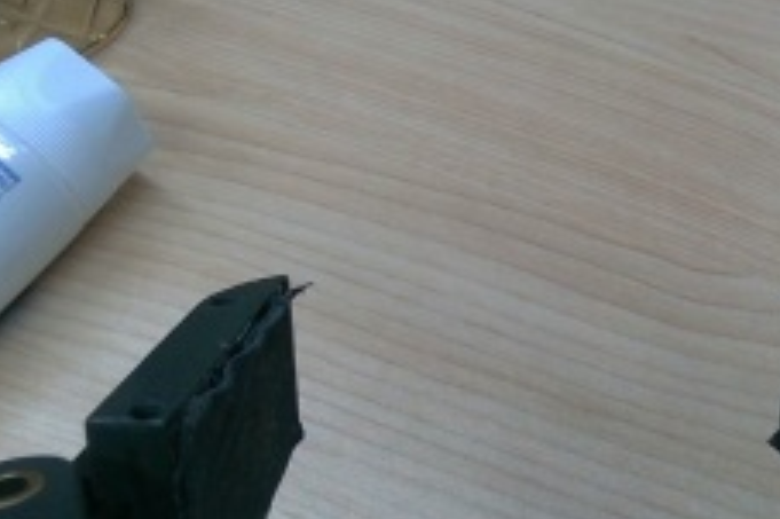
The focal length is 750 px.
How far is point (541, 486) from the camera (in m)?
0.151
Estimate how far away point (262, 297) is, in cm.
9.0
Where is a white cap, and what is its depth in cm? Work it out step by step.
Position in the image: (60, 108)
Edge pixels: (28, 146), (97, 70)
Apparent size = √((97 - 28)² + (146 - 70)²) = 103 px
Real size ≈ 2.3 cm
Distance from the camera = focal length × real size / apparent size = 750 × 2.3 / 103 = 16.7 cm
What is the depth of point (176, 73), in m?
0.225
